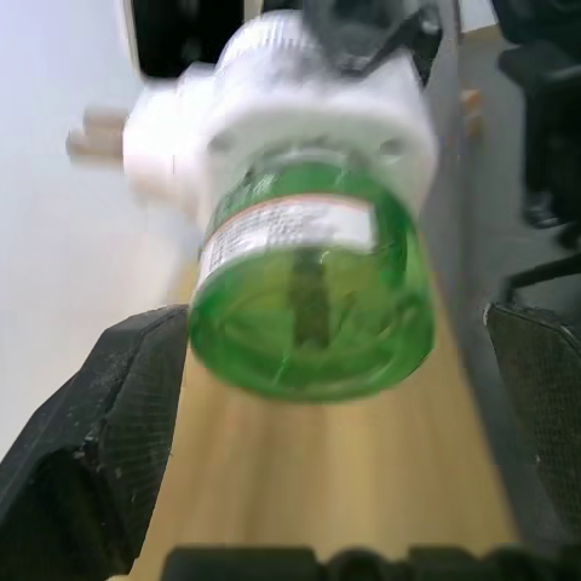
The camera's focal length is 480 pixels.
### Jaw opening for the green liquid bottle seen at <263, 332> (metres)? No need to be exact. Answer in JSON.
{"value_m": 0.05}

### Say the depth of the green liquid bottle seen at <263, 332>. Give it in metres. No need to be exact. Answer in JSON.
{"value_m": 0.10}

